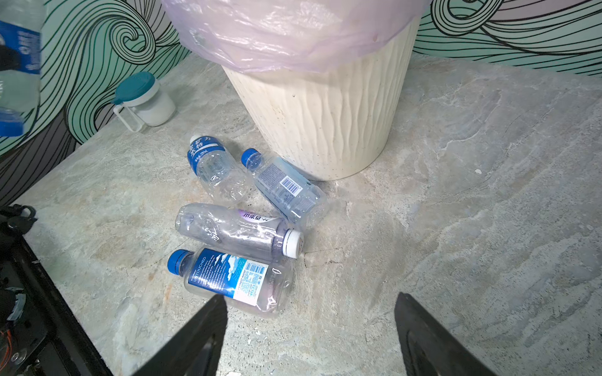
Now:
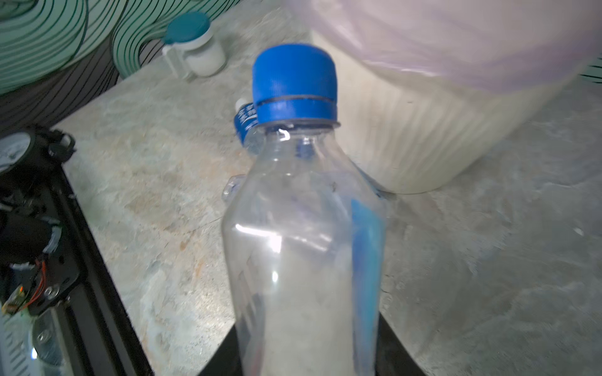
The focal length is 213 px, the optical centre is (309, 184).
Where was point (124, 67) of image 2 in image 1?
[81, 134]
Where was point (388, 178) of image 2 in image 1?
[319, 167]
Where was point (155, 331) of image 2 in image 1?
[130, 364]
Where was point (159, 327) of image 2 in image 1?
[133, 358]
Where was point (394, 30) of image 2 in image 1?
[241, 46]
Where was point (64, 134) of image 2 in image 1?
[24, 207]
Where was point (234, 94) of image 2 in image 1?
[187, 133]
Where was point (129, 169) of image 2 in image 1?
[93, 222]
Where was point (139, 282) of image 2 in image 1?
[111, 322]
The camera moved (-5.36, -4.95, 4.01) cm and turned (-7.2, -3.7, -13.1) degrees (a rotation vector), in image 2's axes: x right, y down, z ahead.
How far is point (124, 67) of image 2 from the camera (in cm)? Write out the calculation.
In image 1: (81, 134)
Lens distortion: small, but non-square pixels can throw off triangulation
Depth ≈ 52.2 cm
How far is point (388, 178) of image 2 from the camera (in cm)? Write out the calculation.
In image 1: (319, 167)
Lens distortion: small
Without the rotation = (319, 167) rotated by (7.2, 3.7, 13.1) degrees = (340, 144)
Shift in x = 340 − 388 = -48 px
Pixels from centre = 340 − 309 = 31 px
Depth = (focal length × move right − pixels from centre × move ahead) / shift = (213 × (-5.36) − 31 × 4.01) / (-48) = (-1141.68 − 124.31) / (-48) = -1265.99 / (-48) = 26.4 cm
